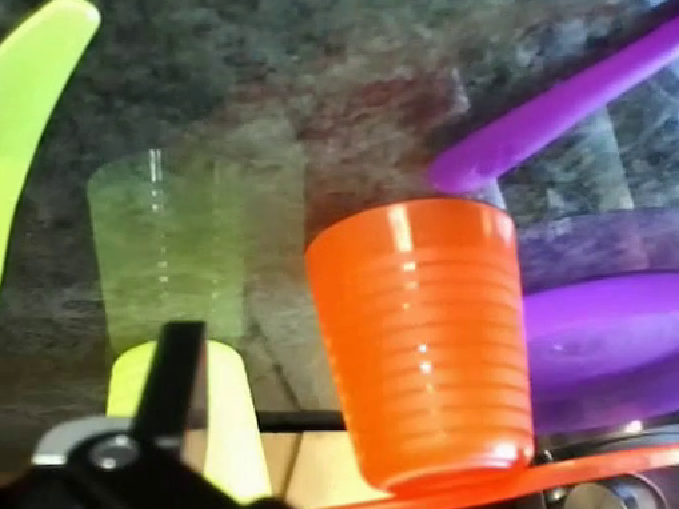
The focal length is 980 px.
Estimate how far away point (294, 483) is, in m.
0.547
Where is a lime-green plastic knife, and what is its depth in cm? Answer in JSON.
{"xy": [18, 83], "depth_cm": 24.0}
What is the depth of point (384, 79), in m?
0.258
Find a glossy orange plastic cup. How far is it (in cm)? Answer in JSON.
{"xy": [415, 263], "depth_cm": 31.8}
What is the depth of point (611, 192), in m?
0.334
